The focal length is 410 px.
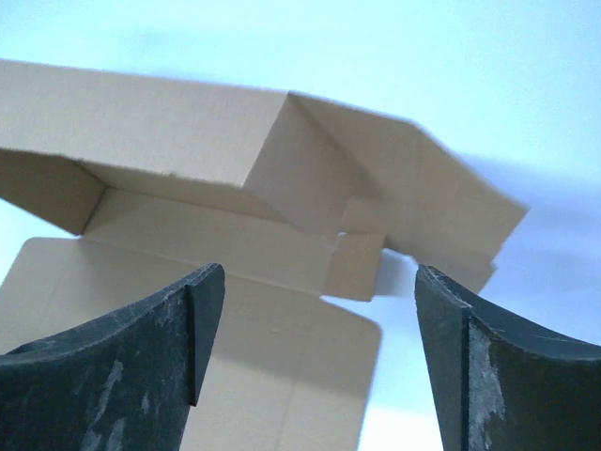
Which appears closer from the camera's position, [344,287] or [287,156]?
[287,156]

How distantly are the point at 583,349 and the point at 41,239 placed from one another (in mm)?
477

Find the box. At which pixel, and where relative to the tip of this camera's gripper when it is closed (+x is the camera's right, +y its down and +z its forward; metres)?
(163,141), offset (-0.073, -0.059, 0.056)

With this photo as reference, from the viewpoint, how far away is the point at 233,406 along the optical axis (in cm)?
33.5

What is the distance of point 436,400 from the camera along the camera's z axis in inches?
4.60

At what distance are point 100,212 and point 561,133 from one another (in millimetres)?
460

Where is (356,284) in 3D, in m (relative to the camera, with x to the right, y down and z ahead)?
(0.049, 0.051, 0.350)

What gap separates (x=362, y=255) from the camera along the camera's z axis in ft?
1.17

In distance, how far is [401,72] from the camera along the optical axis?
422mm

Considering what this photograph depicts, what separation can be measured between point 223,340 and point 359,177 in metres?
0.20

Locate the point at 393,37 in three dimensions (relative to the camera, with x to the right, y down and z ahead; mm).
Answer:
(103, -208, 440)

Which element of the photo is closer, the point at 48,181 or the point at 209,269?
the point at 209,269

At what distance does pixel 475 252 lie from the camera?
0.753ft

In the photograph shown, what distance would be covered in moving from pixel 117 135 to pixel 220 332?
20.2 cm

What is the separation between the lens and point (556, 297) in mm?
313

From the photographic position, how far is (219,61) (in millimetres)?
473

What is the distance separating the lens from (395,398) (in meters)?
0.31

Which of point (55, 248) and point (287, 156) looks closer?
point (287, 156)
